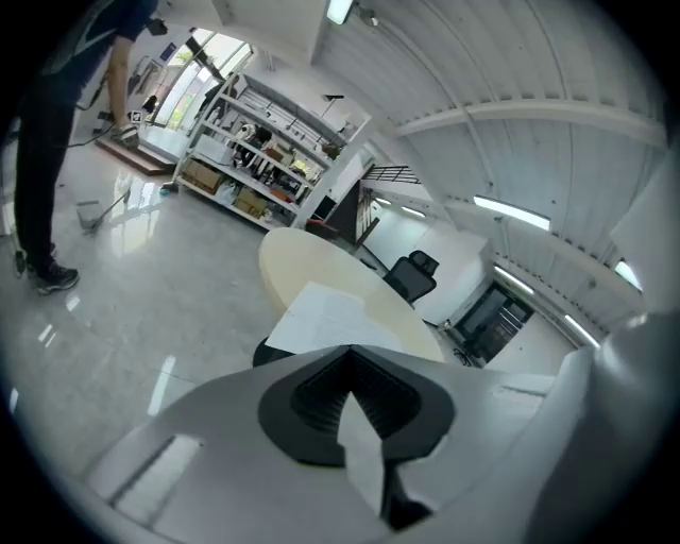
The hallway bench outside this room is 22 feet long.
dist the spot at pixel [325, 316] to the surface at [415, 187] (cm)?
Approx. 552 cm.

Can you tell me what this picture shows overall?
A fisheye view from a gripper shows a bright workshop-like room with a round table, loaded white shelves, a black office chair and a person standing at the left.

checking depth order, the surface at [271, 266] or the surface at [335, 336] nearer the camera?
The surface at [335, 336].

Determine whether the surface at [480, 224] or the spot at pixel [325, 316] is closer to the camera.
The spot at pixel [325, 316].

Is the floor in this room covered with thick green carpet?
No, it isn't.

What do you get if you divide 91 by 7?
13

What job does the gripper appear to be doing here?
It seems to be handling a pale, paper-like piece near a round table with white sheets on it.

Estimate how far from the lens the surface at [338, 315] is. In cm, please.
Approx. 41 cm.

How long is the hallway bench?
22 feet

